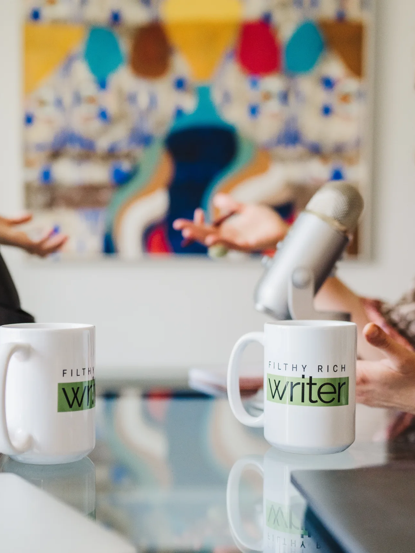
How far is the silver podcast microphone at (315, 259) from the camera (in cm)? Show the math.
Edges: (331, 181), (331, 319)
Actual size across the view ≈ 20.0 cm
Size in pixels = 319 − 181 = 138 px
Focal length ≈ 670 px
Depth = focal length × actual size ÷ size in pixels = 670 × 20.0 ÷ 138 = 97.1 cm
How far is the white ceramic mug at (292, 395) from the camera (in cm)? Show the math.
Edges: (291, 320), (291, 452)
Actual size across the view ≈ 13.2 cm
Size in pixels = 452 − 320 = 132 px
Depth = focal length × actual size ÷ size in pixels = 670 × 13.2 ÷ 132 = 67.0 cm
